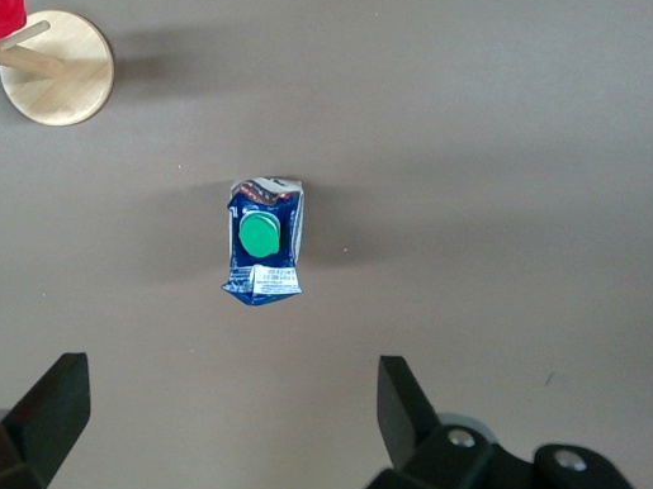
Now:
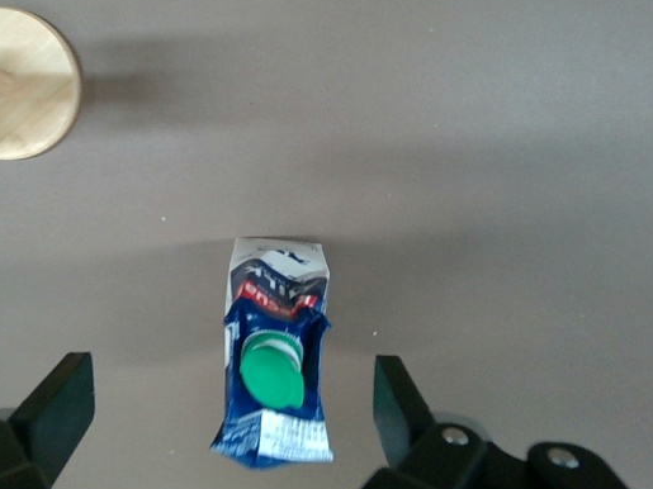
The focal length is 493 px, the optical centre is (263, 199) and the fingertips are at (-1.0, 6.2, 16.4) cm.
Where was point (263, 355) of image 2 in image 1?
[253, 223]
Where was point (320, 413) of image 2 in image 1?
[292, 263]
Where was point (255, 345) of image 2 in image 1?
[247, 218]
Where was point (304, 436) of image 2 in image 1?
[282, 277]
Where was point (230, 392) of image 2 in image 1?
[233, 253]
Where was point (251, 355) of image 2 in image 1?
[245, 224]
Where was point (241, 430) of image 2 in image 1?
[241, 276]
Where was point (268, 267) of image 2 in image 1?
[257, 185]
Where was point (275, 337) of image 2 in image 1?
[261, 214]
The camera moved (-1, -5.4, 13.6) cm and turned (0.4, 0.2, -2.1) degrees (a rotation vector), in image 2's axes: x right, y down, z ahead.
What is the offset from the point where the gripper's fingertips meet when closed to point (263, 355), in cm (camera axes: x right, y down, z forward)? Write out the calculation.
In image 1: (253, 223)
Lens distortion: small
Without the rotation = (253, 223) rotated by (-0.4, -0.2, 2.1) degrees = (250, 226)
Disparity in y = 226 - 355 = -129 px
Pixels from centre = 226 - 199 = 27 px
Depth = (focal length * move down - pixels from centre * move ahead) / disparity = (493 * (-5.4) - 27 * 13.6) / (-129) = (-2662.2 - 367.2) / (-129) = -3029.4 / (-129) = 23.5 cm
Right of the camera = (x - centre x) * depth / focal length = (263 - 263) * 23.5 / 493 = 0.0 cm
Down from the camera = (y - centre y) * depth / focal length = (355 - 199) * 23.5 / 493 = 7.4 cm
Offset = (right, down, depth) - fingertips = (0.0, 7.4, 23.5) - (-1.0, 6.2, 16.4) = (1.0, 1.2, 7.1) cm
Between the fingers? no
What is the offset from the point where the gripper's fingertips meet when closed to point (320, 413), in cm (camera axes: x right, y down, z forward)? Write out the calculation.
In image 1: (292, 263)
Lens distortion: small
Without the rotation = (292, 263) rotated by (-0.4, -0.2, 2.1) degrees = (288, 267)
Disparity in y = 267 - 413 = -146 px
Pixels from centre = 267 - 199 = 68 px
Depth = (focal length * move down - pixels from centre * move ahead) / disparity = (493 * (-5.4) - 68 * 13.6) / (-146) = (-2662.2 - 924.8) / (-146) = -3587 / (-146) = 24.6 cm
Right of the camera = (x - centre x) * depth / focal length = (320 - 263) * 24.6 / 493 = 2.8 cm
Down from the camera = (y - centre y) * depth / focal length = (413 - 199) * 24.6 / 493 = 10.7 cm
Offset = (right, down, depth) - fingertips = (2.8, 10.7, 24.6) - (-1.0, 6.2, 16.4) = (3.8, 4.5, 8.2) cm
Between the fingers? no
